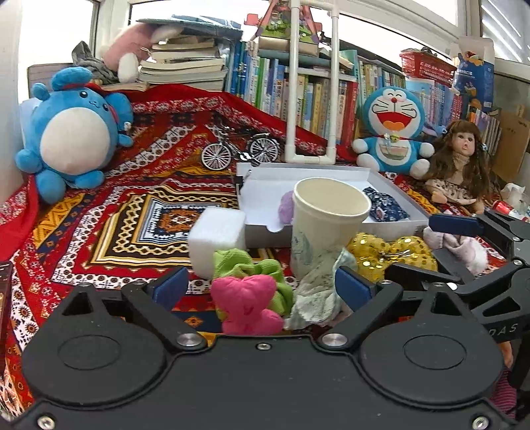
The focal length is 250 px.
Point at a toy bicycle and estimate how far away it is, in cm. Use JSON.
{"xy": [240, 154], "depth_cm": 55.8}
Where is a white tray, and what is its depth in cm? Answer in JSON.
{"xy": [267, 194], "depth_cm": 43.0}
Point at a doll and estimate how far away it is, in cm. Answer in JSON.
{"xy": [460, 165], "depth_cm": 46.3}
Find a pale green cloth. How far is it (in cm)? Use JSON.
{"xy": [318, 293], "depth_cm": 19.3}
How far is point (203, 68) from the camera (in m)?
0.463
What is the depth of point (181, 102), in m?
0.466
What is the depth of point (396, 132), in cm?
53.8
